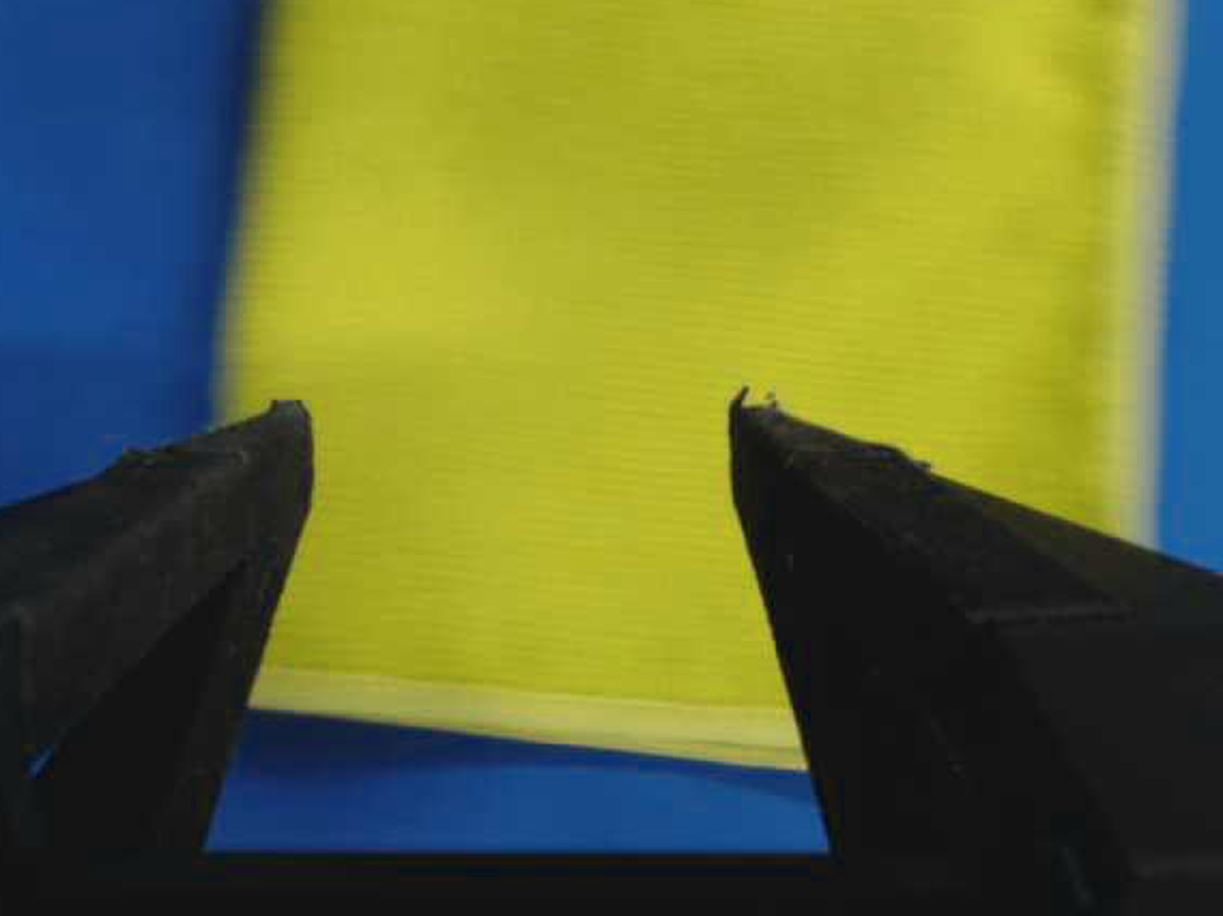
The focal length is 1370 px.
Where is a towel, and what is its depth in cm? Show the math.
Position in the image: (708, 207)
Edges: (227, 304), (1153, 332)
Size in the image = √((1153 − 227)² + (332 − 304)²) = 926 px
Real size ≈ 15.5 cm
Distance = focal length × real size ÷ size in the image = 1370 × 15.5 ÷ 926 = 22.9 cm
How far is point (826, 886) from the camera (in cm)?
8.0
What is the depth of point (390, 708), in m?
0.225
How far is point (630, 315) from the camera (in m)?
0.232
